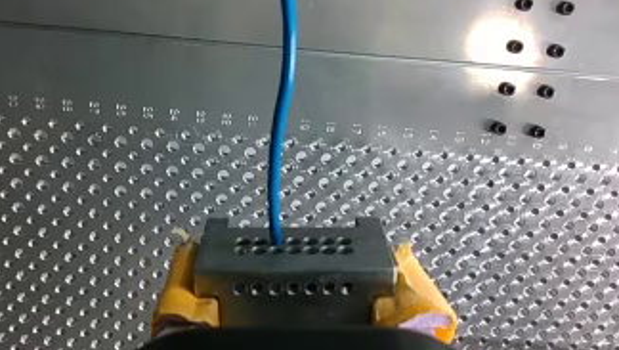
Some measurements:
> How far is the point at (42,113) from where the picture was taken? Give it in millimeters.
429
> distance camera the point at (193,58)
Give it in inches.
16.6
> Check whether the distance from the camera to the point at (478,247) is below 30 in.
Yes
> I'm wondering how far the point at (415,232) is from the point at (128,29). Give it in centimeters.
27.1
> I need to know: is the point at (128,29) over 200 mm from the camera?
Yes
